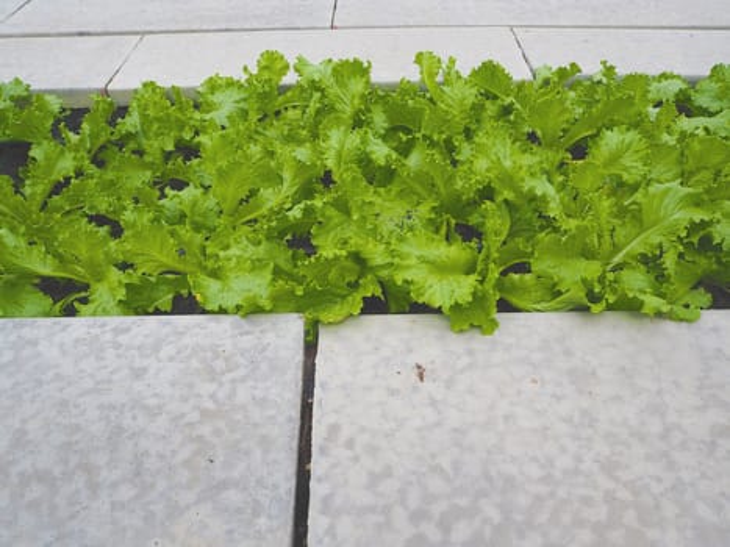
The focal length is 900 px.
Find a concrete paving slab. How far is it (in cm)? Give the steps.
Location: (314, 47)
Endpoints: (124, 66), (515, 44)
Size in pixels = √((515 − 124)² + (66 − 44)²) = 392 px
Real size ≈ 58.0 cm
Distance = focal length × real size / size in pixels = 900 × 58.0 / 392 = 133.2 cm
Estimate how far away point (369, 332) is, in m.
0.907
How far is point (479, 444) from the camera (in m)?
0.836
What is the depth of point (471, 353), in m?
0.888
